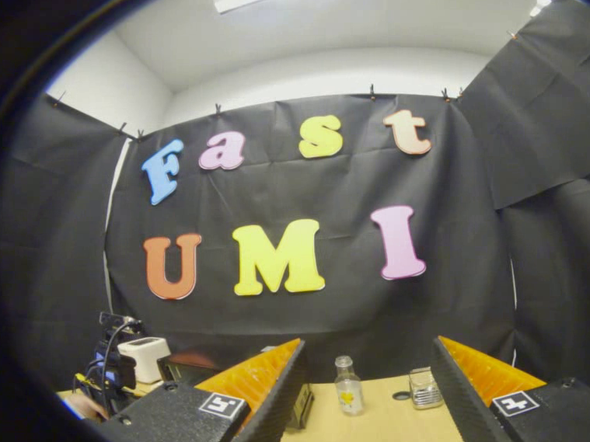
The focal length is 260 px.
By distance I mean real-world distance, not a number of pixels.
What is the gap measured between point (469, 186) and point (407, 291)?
0.572m

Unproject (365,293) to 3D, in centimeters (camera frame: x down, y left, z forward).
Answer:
(28.9, -24.2, 82.4)

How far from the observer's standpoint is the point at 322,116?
43.79 inches

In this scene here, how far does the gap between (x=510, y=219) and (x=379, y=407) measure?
2.931 feet

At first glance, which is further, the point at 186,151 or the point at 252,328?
the point at 186,151

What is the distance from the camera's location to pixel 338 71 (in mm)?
1303

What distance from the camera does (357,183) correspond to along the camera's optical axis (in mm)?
965

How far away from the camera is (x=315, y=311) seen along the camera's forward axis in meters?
0.847

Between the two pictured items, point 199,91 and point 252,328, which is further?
point 199,91

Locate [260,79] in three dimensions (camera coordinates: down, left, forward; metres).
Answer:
(-0.994, 0.284, 1.336)

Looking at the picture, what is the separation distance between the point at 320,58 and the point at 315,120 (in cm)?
75.5

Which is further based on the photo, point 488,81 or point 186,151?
point 186,151

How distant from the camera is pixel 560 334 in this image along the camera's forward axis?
362mm

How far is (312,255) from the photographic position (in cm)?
91.8

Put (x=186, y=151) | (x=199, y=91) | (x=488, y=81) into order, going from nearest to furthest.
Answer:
(x=488, y=81) → (x=186, y=151) → (x=199, y=91)

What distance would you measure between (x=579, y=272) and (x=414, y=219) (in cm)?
64.6

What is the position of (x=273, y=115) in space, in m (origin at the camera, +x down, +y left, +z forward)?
(-0.595, 0.141, 1.161)

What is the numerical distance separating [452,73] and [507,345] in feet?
6.038

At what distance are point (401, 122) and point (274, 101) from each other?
652 millimetres

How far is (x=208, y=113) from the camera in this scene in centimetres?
127.2

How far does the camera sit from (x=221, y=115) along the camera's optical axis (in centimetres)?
120.6

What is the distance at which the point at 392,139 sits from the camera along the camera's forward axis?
3.285ft

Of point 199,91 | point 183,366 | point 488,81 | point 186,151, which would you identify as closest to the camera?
point 183,366
